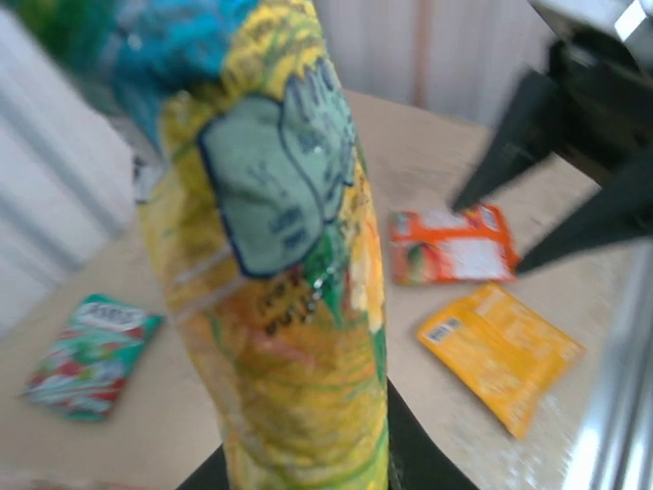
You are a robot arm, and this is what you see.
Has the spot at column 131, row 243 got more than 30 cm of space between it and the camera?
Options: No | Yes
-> Yes
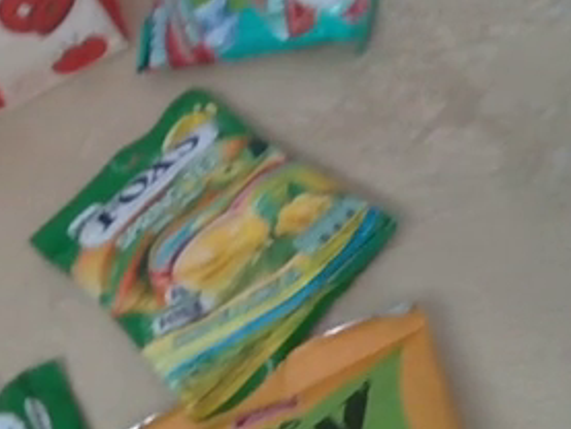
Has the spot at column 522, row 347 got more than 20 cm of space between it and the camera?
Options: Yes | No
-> Yes
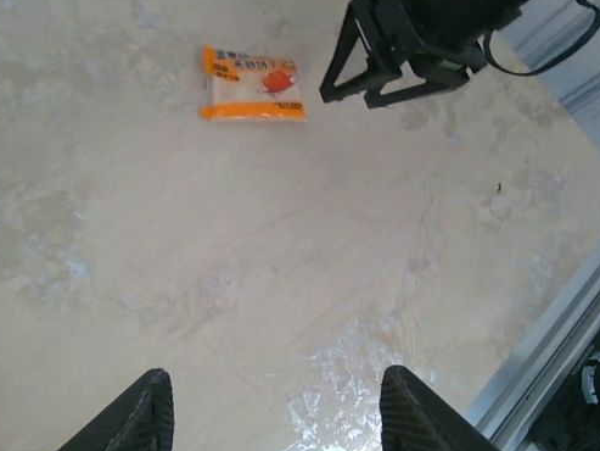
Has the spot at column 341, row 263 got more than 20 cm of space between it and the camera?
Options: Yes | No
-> Yes
